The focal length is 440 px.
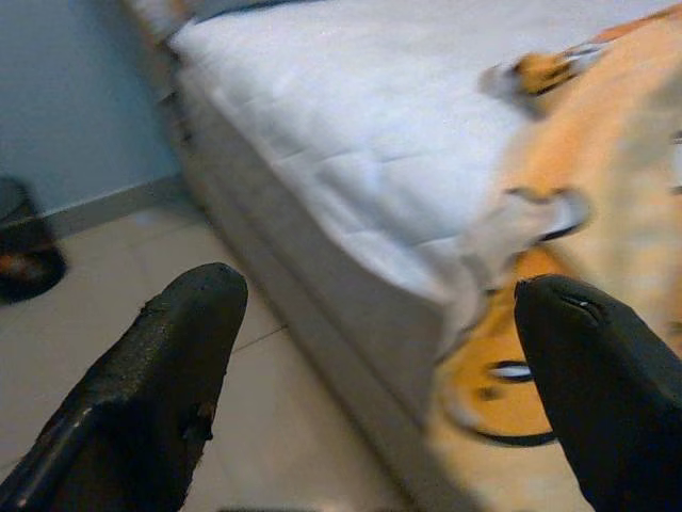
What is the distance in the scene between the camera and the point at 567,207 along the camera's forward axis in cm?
29.1

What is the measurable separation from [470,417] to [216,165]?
917 mm

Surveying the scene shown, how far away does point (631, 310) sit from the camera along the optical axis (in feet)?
0.26

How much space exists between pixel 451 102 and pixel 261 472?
72.5cm

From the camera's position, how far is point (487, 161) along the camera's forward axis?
0.47 metres

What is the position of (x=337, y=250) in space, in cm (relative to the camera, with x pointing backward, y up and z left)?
(-57.9, 1.0, 0.9)

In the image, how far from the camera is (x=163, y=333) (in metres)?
0.07

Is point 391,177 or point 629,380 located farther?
point 391,177

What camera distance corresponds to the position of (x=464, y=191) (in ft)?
1.47

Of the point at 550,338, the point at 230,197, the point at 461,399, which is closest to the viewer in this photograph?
the point at 550,338

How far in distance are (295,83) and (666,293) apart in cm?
60.0

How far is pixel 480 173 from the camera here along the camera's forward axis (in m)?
0.46

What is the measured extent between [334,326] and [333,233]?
0.22m

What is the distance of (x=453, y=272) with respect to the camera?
41.7 cm

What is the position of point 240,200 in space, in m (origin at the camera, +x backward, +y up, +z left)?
(-0.950, 0.127, 0.227)

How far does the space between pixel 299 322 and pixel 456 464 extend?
0.69 metres

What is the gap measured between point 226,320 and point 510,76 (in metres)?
0.57

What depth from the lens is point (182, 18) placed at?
0.99 metres

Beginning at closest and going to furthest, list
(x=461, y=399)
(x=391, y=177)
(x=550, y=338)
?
(x=550, y=338), (x=461, y=399), (x=391, y=177)

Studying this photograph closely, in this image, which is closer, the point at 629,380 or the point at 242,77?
the point at 629,380

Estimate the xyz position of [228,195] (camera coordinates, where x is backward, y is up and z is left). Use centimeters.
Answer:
(-103.7, 14.9, 27.6)

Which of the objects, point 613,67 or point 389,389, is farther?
point 389,389

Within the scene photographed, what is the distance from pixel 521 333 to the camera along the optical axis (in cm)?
10.0
